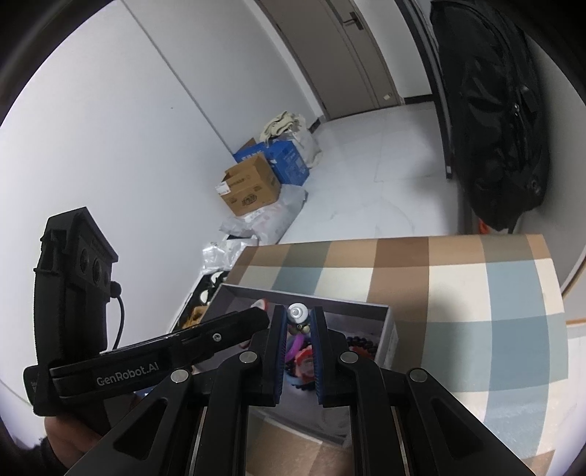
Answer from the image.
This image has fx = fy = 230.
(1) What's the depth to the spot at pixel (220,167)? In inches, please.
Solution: 45.6 inches, roughly.
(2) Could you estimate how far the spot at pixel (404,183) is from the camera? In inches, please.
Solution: Depth: 37.3 inches.
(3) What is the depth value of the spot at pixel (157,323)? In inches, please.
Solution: Estimated at 33.8 inches.
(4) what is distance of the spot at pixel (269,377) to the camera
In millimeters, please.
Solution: Maybe 72 millimeters.
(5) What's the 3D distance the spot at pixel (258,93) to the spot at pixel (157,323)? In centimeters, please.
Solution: Straight line: 166.8 centimeters.
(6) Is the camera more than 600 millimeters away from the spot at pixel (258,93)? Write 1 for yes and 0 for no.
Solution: 1
